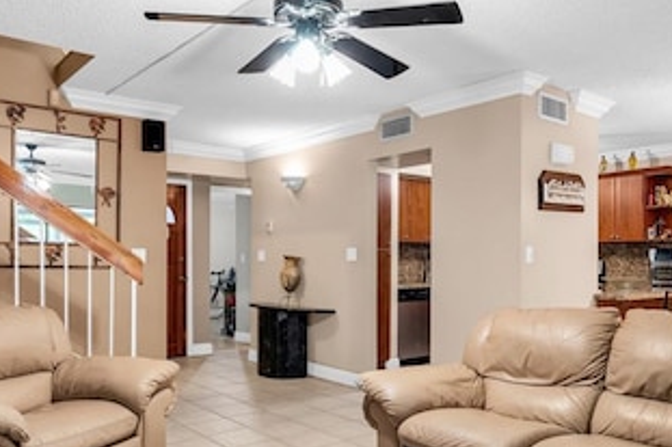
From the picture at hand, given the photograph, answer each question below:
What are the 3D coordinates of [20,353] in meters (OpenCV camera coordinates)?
(-1.55, 0.65, 3.11)

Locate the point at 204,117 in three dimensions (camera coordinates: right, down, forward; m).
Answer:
(-1.17, -0.93, 5.73)

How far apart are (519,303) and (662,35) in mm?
1861

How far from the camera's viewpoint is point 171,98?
16.7ft

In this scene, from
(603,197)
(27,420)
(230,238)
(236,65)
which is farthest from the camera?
(230,238)

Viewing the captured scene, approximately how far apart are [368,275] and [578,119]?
2213mm

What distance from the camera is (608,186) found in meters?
6.92

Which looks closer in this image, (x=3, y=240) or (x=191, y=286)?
(x=3, y=240)

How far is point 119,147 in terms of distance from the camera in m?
5.19

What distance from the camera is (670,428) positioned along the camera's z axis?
231 centimetres

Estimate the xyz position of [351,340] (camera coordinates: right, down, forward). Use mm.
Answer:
(156, 1112, 5740)

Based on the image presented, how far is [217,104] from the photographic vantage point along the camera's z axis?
17.3 ft

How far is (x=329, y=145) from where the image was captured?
611 cm

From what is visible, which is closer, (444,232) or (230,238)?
(444,232)

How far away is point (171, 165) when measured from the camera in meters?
7.09

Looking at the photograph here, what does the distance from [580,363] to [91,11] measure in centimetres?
302

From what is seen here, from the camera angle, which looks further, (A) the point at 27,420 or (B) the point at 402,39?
(B) the point at 402,39

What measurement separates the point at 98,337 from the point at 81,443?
7.84ft

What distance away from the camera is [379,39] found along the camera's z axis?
11.9ft

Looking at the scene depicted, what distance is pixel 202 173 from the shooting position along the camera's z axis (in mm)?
7130

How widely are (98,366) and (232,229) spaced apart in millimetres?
9336

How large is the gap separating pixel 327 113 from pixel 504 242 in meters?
2.04

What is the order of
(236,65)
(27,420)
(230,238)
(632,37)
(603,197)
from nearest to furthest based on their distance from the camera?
1. (27,420)
2. (632,37)
3. (236,65)
4. (603,197)
5. (230,238)
